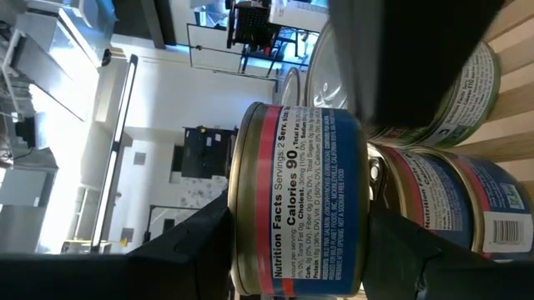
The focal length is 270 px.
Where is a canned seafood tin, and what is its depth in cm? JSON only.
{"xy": [299, 190], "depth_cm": 8.2}
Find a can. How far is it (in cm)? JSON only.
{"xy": [503, 216], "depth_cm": 12.6}
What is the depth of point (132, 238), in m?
3.457
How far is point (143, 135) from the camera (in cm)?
377.0
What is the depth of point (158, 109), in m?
3.767
